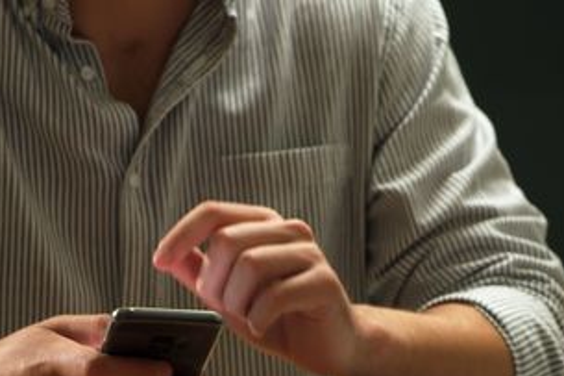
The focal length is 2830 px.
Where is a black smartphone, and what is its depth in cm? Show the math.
Pixel: (165, 338)
Opposite edges: (108, 328), (213, 347)
Apparent size = √((213 − 108)² + (347 − 328)²) = 107 px
Physical size ≈ 7.0 cm
Distance = focal length × physical size / apparent size = 2830 × 7.0 / 107 = 185.1 cm
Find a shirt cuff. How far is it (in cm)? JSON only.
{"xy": [527, 339], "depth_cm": 222.8}
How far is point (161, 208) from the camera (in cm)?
233.2
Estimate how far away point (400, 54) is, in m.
2.440
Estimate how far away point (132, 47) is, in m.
2.356
